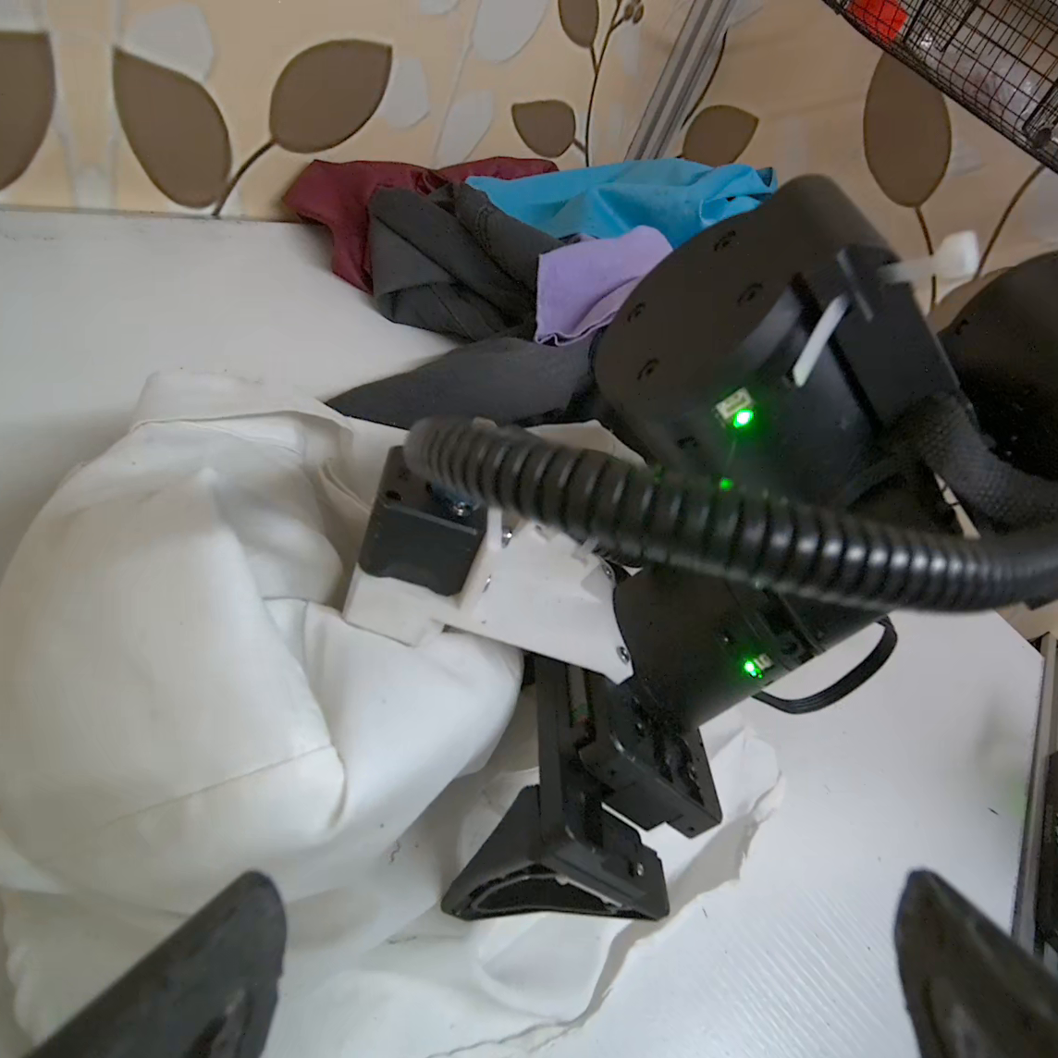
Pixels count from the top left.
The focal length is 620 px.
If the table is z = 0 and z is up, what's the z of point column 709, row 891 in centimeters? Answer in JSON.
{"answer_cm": 0.0}
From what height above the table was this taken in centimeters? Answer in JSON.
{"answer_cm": 27.1}
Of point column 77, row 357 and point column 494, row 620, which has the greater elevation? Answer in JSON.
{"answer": "point column 494, row 620"}
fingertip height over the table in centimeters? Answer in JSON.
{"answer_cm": 17.9}
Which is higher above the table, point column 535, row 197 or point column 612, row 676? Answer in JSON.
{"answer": "point column 612, row 676"}
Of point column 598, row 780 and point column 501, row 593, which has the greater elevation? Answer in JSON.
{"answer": "point column 501, row 593"}
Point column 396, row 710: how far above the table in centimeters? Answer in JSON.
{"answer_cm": 10.4}
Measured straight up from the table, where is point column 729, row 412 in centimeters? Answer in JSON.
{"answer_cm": 21.1}
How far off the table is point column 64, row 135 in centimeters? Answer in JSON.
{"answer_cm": 3.2}
